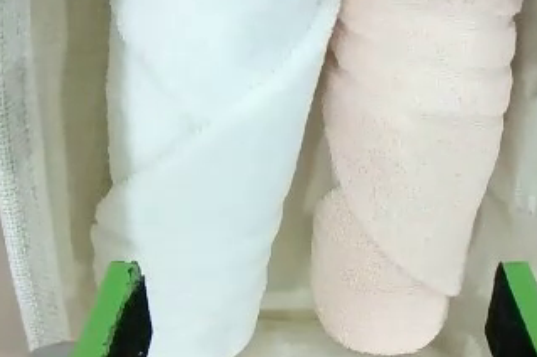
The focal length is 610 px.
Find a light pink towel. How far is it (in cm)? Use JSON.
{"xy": [418, 81], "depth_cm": 20.7}
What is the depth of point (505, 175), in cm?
27.6
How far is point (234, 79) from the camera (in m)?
0.19
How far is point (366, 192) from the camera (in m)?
0.23
